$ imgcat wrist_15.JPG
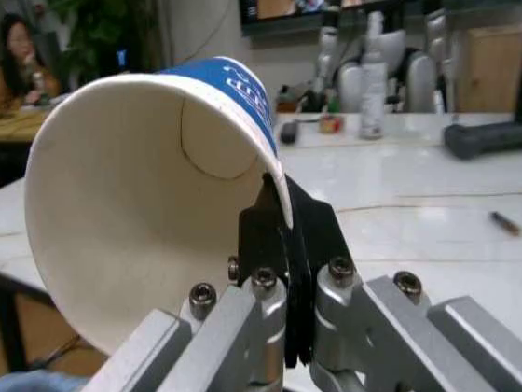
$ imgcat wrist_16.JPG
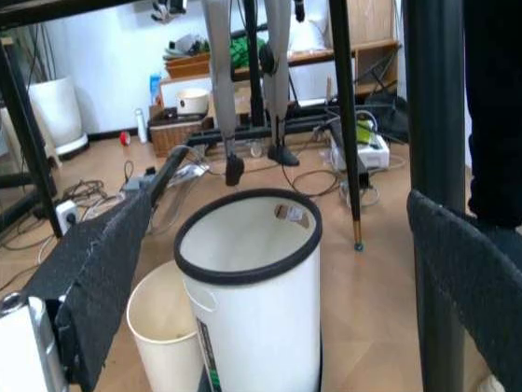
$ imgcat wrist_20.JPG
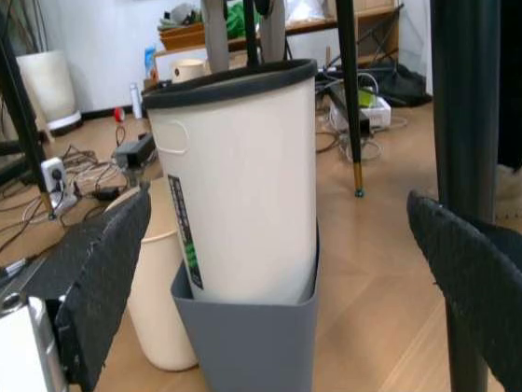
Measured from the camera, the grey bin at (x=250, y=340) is 0.39 metres away.
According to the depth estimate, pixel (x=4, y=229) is 1.20 metres from the camera.
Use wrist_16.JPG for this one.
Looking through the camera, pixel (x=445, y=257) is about 0.10 metres away.
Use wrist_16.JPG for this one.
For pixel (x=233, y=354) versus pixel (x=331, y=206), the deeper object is pixel (x=331, y=206).
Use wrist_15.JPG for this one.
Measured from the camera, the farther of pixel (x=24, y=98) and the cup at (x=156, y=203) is pixel (x=24, y=98).
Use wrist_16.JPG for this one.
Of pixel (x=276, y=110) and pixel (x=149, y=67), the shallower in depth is pixel (x=276, y=110).
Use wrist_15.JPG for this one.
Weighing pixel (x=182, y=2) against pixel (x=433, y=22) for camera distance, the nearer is pixel (x=433, y=22).
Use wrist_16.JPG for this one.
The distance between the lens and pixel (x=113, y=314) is 0.09 metres.
